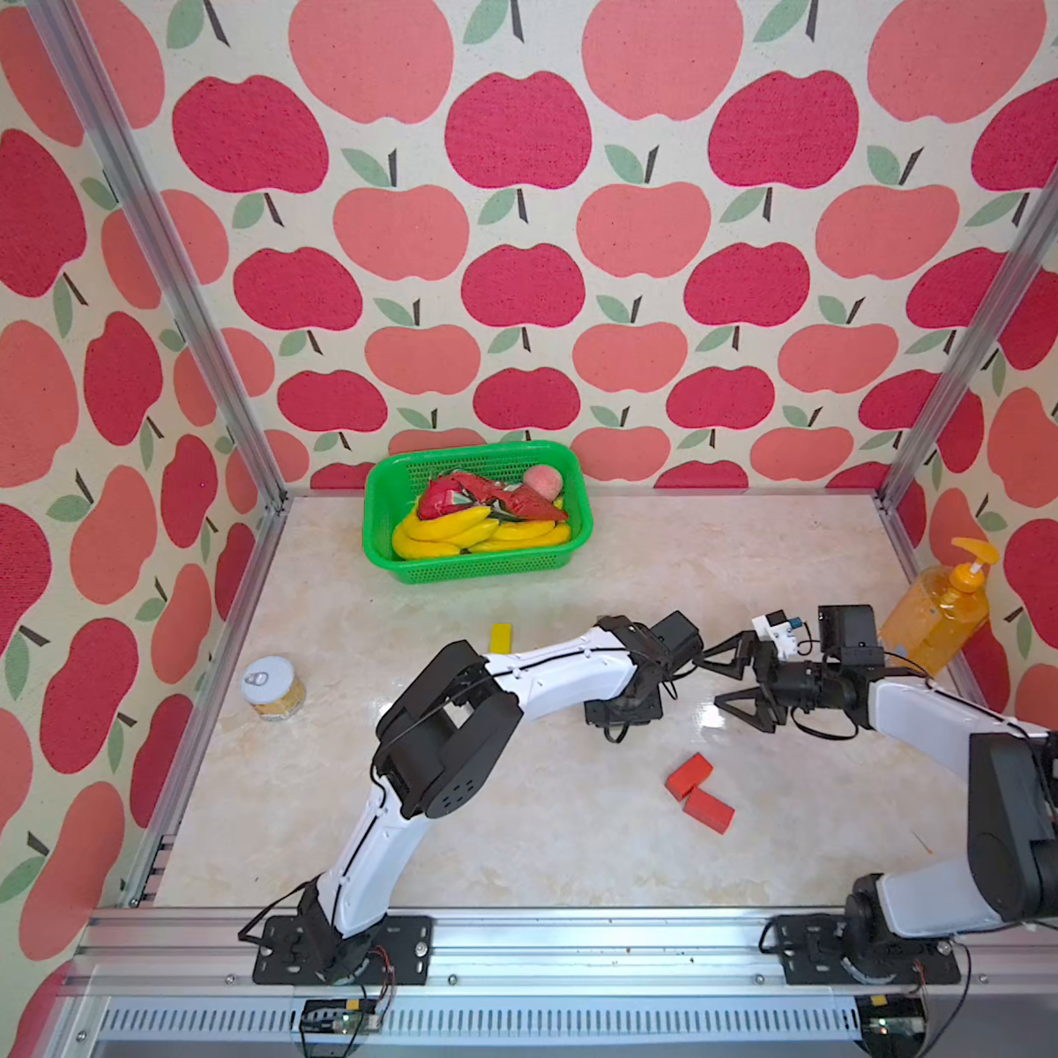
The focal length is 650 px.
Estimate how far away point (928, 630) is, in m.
0.876
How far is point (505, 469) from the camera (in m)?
1.204
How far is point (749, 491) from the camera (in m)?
1.281
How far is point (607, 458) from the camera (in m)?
1.216
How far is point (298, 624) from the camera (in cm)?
105.6
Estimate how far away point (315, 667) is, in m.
1.004
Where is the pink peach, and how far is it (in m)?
(547, 479), 1.156 m
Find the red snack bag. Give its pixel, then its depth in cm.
(461, 492), 109.9 cm
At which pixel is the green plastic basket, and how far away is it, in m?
(397, 477), 1.153 m
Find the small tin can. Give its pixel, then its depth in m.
(271, 684), 0.918 m
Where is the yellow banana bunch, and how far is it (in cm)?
(458, 532), 106.4 cm
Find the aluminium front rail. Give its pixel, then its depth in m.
(1048, 997), 0.777 m
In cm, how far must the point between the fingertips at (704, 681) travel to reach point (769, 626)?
11.6
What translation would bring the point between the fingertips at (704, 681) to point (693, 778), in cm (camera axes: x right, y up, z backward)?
-1.8, -12.9, 1.1
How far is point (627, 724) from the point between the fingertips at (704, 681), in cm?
14.1
